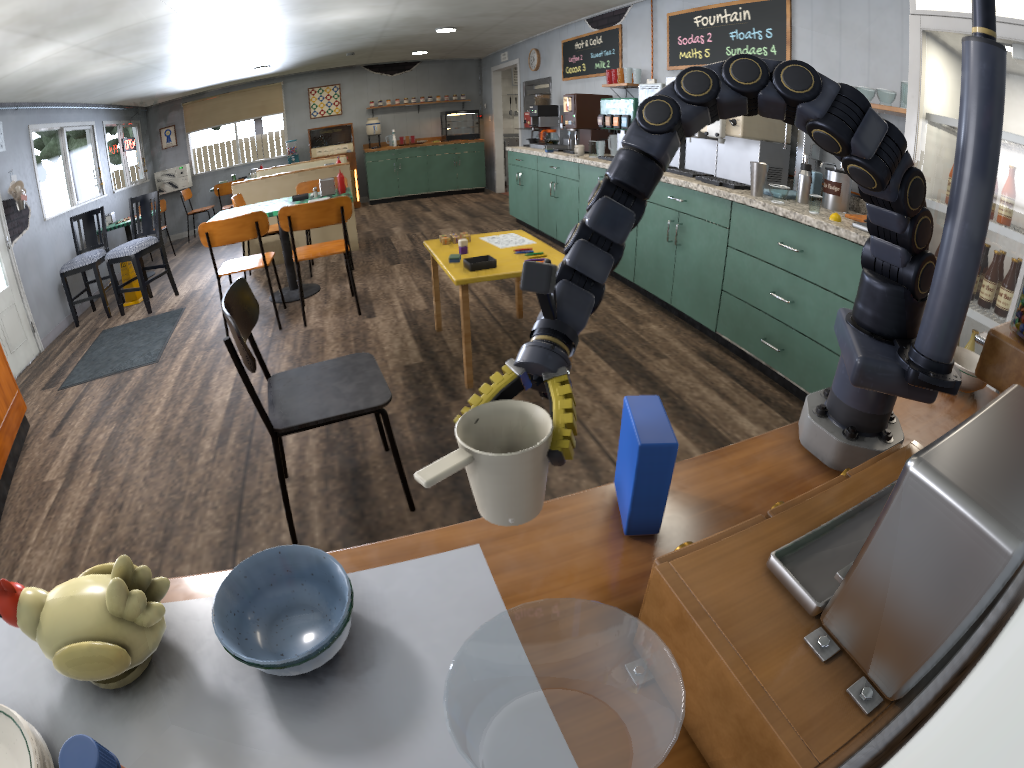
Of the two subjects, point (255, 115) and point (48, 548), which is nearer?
point (48, 548)

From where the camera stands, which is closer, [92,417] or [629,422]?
[629,422]

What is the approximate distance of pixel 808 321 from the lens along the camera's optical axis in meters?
2.012

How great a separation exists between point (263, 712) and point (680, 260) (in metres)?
2.992

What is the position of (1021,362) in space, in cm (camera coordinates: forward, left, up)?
(38.0, -60.7, 2.6)

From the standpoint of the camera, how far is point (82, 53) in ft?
7.071

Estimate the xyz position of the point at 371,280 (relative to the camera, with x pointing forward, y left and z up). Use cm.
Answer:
(396.3, 115.1, 84.8)

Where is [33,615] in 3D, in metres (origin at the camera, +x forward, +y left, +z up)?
(0.284, 0.450, -0.218)

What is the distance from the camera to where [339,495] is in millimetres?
1767

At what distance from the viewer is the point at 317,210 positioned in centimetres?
284.0

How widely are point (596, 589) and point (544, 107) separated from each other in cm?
511.7

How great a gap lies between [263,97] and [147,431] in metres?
6.608

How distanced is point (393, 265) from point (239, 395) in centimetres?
223.3

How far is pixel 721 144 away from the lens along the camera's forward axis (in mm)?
2588

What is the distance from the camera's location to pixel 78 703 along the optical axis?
0.949 feet

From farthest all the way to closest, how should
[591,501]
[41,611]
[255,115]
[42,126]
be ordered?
[255,115] → [42,126] → [591,501] → [41,611]

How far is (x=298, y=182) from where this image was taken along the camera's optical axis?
4.339 meters

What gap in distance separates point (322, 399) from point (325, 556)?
1.137m

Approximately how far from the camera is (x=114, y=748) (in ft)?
0.864

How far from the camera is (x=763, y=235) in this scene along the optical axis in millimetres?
2165

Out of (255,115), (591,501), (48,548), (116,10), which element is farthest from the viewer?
(255,115)

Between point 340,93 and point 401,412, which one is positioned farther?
point 340,93

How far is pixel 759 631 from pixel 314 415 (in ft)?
4.420
